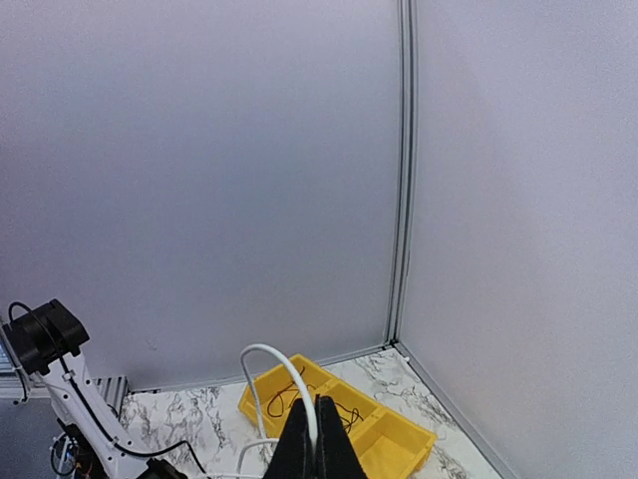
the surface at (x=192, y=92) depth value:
60 cm
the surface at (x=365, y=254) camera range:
84 cm
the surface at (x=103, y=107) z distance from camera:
55 cm
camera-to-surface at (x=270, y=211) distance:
73 cm
